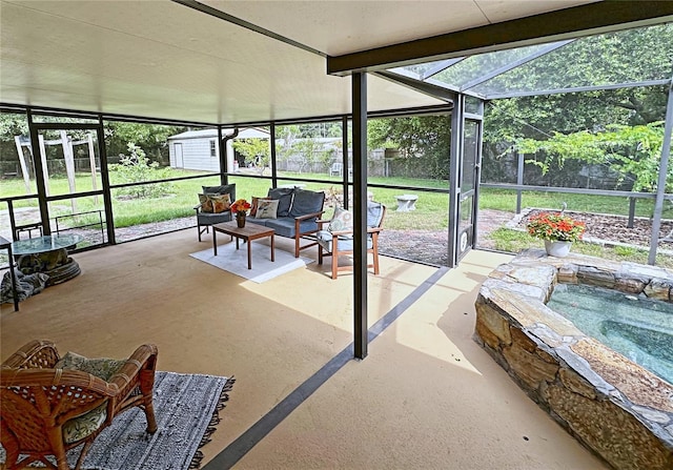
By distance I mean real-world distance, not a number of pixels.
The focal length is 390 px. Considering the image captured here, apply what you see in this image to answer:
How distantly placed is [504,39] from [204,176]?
23.8 feet

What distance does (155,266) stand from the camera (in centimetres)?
534

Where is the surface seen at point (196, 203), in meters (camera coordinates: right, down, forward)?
(-3.02, -0.68, 8.41)

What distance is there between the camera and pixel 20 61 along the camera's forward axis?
8.70 ft

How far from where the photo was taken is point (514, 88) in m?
4.80

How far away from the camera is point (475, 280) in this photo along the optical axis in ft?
15.2

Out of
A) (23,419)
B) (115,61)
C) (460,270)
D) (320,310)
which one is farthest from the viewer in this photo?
(460,270)

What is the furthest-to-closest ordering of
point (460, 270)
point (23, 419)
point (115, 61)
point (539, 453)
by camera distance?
1. point (460, 270)
2. point (115, 61)
3. point (539, 453)
4. point (23, 419)

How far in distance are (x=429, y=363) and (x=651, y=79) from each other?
12.6 ft

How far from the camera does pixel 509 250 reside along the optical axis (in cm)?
564

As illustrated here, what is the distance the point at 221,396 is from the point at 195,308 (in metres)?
1.57

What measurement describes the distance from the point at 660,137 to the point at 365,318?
4032 mm

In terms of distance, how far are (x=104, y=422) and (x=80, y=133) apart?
5.63m

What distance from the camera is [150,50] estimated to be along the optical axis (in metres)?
2.39

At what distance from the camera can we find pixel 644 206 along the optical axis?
448cm

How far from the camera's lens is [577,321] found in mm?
3408

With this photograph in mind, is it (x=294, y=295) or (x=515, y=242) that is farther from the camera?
(x=515, y=242)

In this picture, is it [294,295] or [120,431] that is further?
[294,295]

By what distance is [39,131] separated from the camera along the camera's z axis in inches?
218

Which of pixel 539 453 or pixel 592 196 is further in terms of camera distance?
pixel 592 196

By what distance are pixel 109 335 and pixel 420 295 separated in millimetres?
2998

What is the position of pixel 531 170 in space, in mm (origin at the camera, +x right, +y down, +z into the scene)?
(2618, -861, 5250)

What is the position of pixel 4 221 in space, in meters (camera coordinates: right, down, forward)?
(-4.50, -0.19, 5.30)
